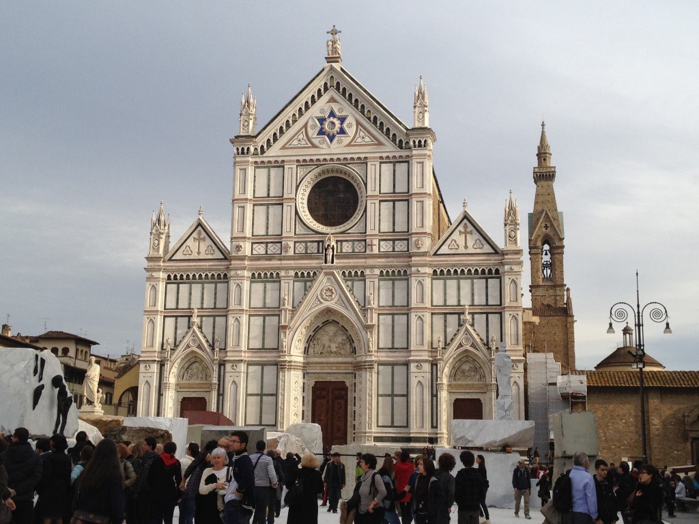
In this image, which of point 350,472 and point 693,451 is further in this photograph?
point 693,451

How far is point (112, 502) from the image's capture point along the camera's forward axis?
8.50m

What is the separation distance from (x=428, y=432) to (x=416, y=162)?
1225cm

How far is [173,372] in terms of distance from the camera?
130 feet

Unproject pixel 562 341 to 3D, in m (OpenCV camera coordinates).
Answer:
(17.35, 6.49, 70.38)

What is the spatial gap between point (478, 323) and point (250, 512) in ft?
92.2

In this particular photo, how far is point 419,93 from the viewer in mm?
40500

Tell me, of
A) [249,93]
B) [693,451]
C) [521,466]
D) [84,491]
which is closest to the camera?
[84,491]

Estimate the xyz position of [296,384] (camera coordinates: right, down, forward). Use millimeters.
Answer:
(-2404, 5567, 39188)

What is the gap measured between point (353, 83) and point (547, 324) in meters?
37.3

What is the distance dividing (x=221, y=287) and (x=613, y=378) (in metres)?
18.2

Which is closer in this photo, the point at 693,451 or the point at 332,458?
the point at 332,458

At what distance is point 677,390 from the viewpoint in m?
36.3

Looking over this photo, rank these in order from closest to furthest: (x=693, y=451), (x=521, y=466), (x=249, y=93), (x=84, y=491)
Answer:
(x=84, y=491)
(x=521, y=466)
(x=693, y=451)
(x=249, y=93)

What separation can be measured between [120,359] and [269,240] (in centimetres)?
3882

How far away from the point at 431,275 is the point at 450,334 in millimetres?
2822

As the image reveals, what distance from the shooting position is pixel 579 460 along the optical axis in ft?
35.9

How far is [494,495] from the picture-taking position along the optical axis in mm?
22641

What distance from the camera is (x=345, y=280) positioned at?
39.4 meters

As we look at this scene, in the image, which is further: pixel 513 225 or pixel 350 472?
pixel 513 225

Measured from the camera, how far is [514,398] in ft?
121

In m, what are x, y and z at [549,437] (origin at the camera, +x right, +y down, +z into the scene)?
(8.74, 7.66, 37.75)

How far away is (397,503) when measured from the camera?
13258 mm
